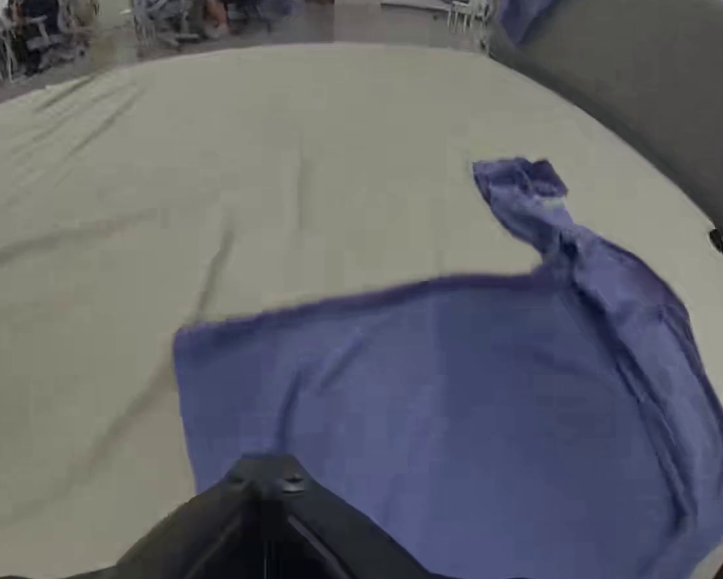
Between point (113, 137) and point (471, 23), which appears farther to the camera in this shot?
point (471, 23)

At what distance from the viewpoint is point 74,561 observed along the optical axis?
150 mm

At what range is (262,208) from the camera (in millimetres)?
413

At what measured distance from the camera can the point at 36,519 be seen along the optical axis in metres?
0.156

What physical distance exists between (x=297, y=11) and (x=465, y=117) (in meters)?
5.729

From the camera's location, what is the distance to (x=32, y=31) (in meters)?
2.227

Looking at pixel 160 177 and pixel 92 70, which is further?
pixel 92 70

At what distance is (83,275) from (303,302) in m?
0.235

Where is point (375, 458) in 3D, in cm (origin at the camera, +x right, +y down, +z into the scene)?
(1.5, 11.9, 25.0)

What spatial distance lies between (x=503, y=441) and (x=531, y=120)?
2.503ft

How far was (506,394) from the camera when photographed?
301mm

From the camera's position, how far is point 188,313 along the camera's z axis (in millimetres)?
303

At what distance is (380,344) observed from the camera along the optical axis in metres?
0.315

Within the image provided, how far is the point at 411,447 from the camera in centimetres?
26.0

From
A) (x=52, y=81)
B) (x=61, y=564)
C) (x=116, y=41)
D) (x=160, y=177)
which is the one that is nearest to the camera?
(x=61, y=564)

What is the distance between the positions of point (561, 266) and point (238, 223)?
0.383m

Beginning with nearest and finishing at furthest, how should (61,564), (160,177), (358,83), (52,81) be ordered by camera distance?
(61,564) → (160,177) → (358,83) → (52,81)

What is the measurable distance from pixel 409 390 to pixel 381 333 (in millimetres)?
57

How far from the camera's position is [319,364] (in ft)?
0.960

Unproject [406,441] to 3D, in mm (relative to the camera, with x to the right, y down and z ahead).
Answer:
(37, 110, 262)

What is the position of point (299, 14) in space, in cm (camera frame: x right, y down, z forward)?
(-66.6, -412.4, 456.5)

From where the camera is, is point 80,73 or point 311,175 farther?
point 80,73

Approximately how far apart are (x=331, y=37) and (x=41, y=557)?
14.477ft
